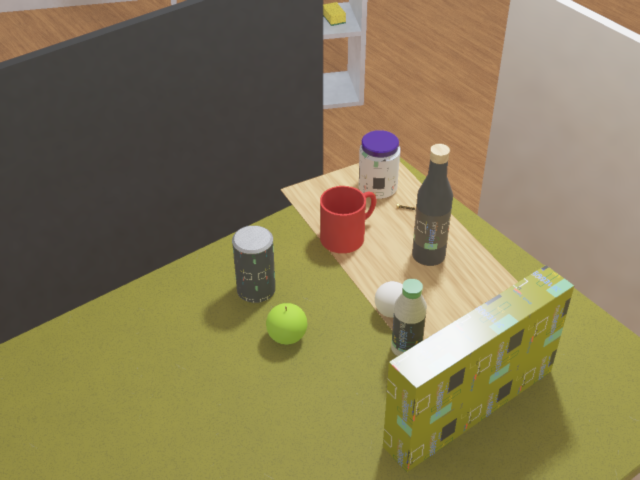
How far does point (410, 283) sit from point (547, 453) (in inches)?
12.30

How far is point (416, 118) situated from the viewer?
319.4 cm

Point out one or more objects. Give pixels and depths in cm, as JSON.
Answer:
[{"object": "box", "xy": [473, 366], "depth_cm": 119.4}, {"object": "bottle", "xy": [408, 317], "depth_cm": 133.9}]

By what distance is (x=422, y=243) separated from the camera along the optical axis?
1.528 metres

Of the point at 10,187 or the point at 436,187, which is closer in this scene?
the point at 436,187

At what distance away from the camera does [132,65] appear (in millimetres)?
1610

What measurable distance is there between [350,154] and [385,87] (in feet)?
1.434

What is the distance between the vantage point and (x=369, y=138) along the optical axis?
1643mm

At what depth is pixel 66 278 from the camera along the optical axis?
1797 mm

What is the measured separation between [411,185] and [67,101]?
655mm

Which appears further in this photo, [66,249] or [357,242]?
[66,249]

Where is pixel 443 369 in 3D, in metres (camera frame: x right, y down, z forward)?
(0.159, 0.167, 1.145)

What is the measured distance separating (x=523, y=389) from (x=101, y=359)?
25.92 inches

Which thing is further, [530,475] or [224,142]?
[224,142]

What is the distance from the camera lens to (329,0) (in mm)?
3844

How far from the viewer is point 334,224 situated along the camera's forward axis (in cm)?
153.8

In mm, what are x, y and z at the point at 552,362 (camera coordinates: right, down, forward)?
(357, 188, 1366)

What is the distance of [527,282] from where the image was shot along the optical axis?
1260 mm
